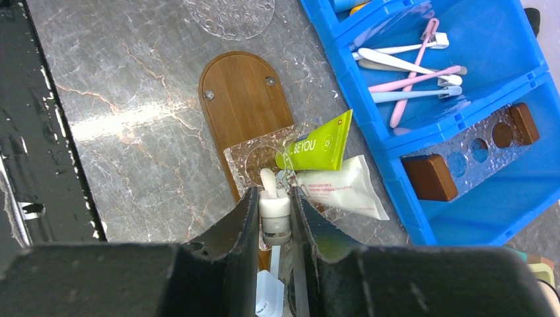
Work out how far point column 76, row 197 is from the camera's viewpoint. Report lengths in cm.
31.0
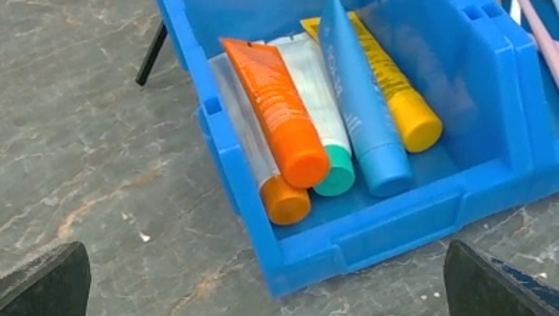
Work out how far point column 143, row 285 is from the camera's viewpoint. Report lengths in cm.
37.6
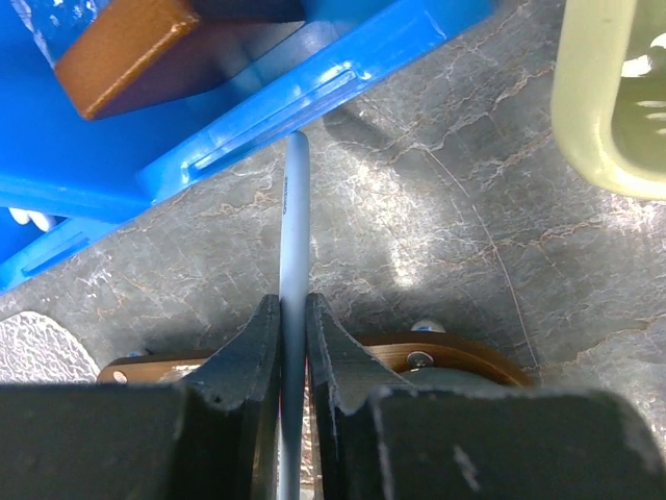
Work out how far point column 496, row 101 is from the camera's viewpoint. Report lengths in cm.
17.2
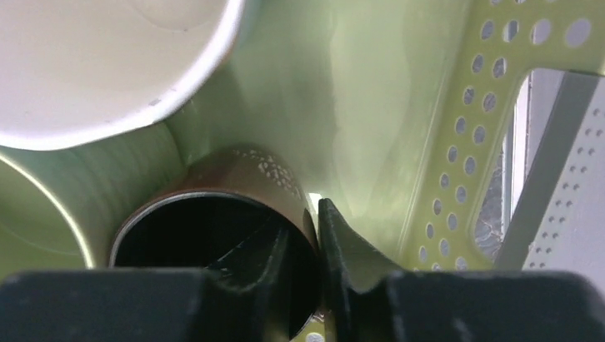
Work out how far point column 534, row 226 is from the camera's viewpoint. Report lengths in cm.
12.8
